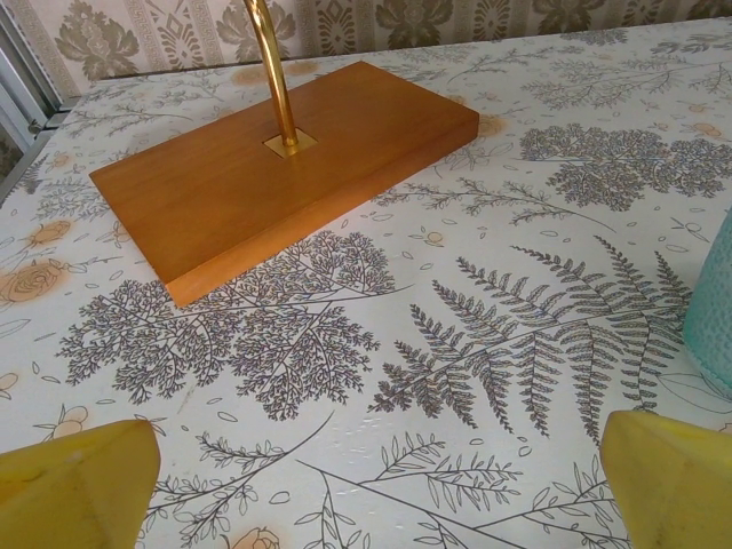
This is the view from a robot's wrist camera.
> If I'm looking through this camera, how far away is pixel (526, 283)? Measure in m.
0.209 m
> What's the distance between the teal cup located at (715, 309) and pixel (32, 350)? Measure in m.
0.280 m
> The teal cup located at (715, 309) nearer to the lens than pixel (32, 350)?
yep
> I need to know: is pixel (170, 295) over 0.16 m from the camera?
yep
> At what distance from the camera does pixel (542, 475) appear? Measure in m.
0.152 m
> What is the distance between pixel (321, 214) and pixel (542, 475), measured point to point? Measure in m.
0.159 m
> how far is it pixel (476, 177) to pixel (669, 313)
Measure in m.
0.125 m
